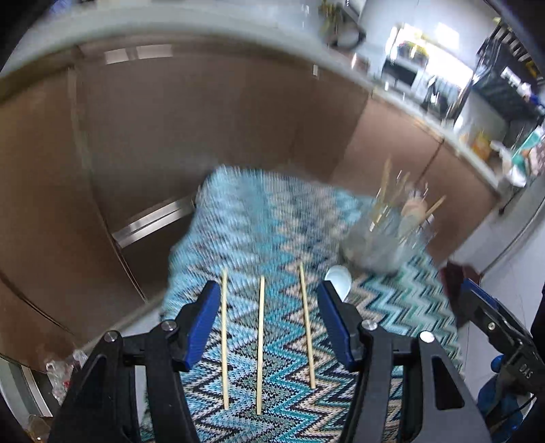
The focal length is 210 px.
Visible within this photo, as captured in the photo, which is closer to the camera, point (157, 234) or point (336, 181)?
point (157, 234)

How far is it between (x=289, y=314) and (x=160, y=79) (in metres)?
0.38

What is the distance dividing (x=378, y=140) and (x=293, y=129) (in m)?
0.65

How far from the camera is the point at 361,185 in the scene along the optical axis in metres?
1.13

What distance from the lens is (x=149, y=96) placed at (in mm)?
215

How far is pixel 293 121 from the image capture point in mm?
540

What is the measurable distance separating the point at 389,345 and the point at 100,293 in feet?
1.78

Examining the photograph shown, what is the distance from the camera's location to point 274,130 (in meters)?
0.51

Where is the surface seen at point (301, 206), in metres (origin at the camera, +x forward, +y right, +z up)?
(0.437, 0.068, 0.049)

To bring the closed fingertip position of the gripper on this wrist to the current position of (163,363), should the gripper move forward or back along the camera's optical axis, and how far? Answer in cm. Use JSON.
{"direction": "back", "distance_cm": 7.6}

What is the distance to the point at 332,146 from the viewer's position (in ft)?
3.01

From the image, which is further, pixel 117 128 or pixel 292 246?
pixel 292 246

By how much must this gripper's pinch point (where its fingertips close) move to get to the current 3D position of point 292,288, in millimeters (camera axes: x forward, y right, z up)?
(174, 35, -53)

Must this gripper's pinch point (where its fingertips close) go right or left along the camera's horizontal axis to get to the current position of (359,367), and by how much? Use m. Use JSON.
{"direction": "right", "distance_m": 0.035}

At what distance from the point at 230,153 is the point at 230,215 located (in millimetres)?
167

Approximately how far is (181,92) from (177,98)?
0.036ft

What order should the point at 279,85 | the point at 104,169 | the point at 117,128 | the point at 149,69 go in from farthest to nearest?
the point at 279,85, the point at 104,169, the point at 117,128, the point at 149,69

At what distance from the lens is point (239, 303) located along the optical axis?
0.27 metres

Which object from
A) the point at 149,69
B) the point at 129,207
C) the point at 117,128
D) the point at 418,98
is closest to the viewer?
the point at 149,69

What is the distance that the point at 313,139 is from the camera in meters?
0.72

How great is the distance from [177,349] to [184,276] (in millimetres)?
224

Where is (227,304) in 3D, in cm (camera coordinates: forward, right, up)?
(26.2, -5.6, -9.9)

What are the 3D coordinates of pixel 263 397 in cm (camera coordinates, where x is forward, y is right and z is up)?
(18.8, -0.7, -19.8)

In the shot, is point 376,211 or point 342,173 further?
point 342,173

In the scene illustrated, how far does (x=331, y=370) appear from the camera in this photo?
227 millimetres

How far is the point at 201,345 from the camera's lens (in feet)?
0.26

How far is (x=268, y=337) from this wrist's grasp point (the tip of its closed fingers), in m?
0.15
